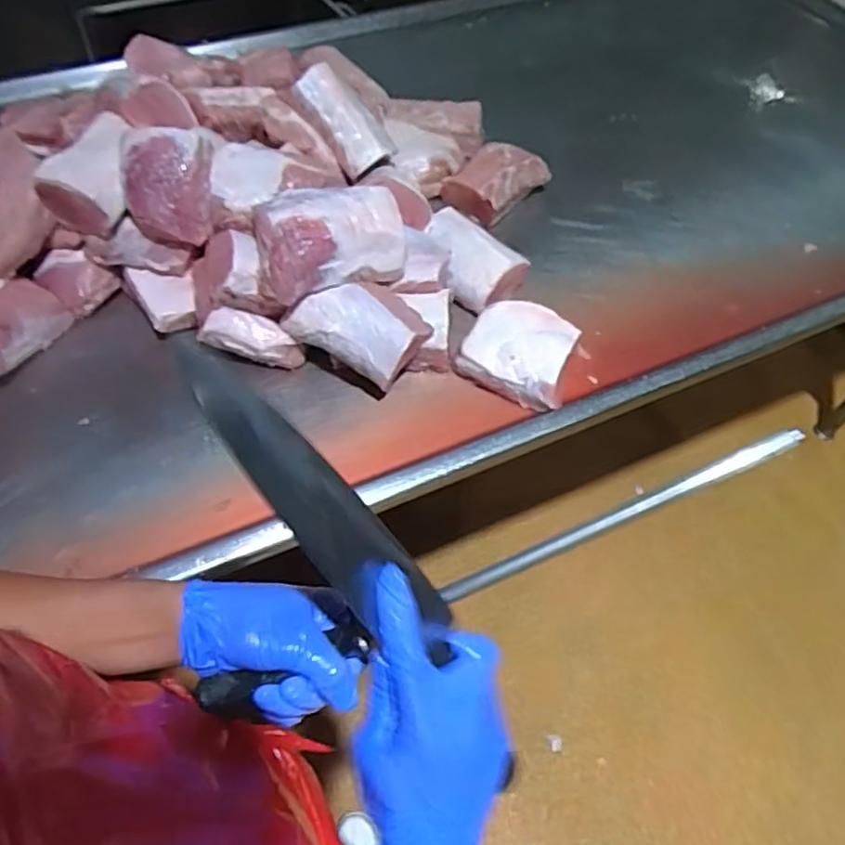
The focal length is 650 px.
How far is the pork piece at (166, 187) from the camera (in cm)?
86.5
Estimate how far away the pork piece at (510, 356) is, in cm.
90.1
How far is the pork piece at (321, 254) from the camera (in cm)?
84.8
